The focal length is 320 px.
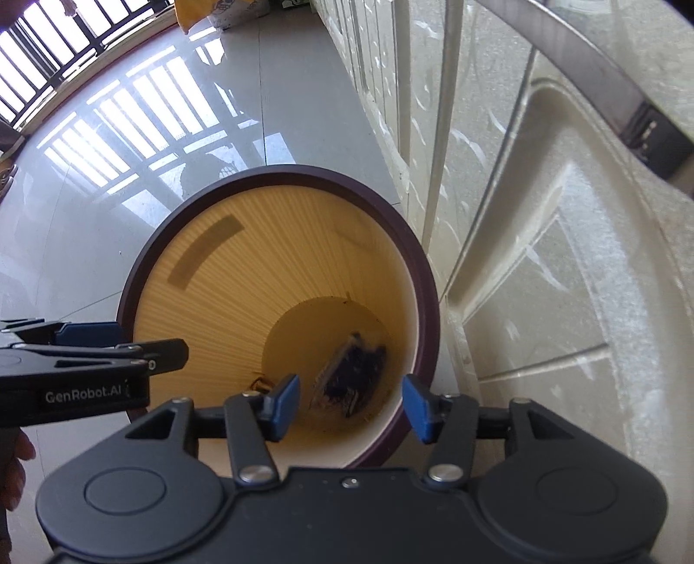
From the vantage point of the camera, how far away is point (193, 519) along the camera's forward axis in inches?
1.57

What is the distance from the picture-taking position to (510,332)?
16.9cm

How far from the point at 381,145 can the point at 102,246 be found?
663 millimetres

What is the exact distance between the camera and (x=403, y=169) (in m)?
0.355

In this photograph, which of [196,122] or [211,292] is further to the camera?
[196,122]

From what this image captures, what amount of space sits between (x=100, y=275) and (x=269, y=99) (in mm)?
563

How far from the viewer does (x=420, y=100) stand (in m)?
0.201

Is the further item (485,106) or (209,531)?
(485,106)

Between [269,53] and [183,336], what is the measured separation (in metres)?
0.877

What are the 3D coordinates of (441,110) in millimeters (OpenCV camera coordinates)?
(55, -121, 172)

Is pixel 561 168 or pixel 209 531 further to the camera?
pixel 561 168

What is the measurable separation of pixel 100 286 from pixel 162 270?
0.500 metres

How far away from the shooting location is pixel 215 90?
690mm

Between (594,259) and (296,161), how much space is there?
22.42 inches

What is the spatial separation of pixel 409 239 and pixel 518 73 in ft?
0.410

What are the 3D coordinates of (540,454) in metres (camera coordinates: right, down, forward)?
(0.040, 0.033, 0.056)

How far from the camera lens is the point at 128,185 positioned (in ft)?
2.068

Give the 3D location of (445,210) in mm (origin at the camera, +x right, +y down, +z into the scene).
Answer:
(70, -71, 238)

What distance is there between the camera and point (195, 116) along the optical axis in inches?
26.19

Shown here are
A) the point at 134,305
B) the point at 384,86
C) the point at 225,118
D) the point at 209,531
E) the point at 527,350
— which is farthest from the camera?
the point at 225,118

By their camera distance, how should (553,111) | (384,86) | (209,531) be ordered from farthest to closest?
(384,86), (553,111), (209,531)

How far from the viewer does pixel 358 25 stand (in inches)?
11.46

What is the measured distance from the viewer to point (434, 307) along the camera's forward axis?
18.5cm
